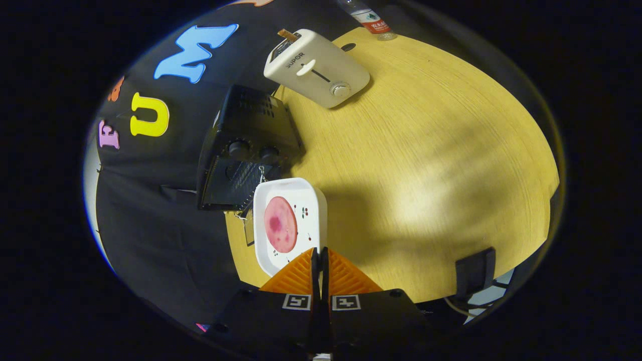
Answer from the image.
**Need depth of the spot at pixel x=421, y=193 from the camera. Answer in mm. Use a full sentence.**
Along the camera's viewing axis, the spot at pixel x=421, y=193 is 187 millimetres out.

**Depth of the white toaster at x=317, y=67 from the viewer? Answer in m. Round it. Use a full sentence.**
The range from the camera to the white toaster at x=317, y=67 is 0.19 metres.

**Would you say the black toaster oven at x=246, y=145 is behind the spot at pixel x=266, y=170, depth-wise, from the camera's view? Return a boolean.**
False

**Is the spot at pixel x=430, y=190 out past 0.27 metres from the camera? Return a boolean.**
False

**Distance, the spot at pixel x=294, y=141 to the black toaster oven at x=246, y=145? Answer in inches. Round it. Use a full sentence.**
The black toaster oven at x=246, y=145 lies at a distance from the spot at pixel x=294, y=141 of about 4 inches.

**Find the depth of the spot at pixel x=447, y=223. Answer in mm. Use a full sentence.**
The distance from the camera to the spot at pixel x=447, y=223 is 152 millimetres.

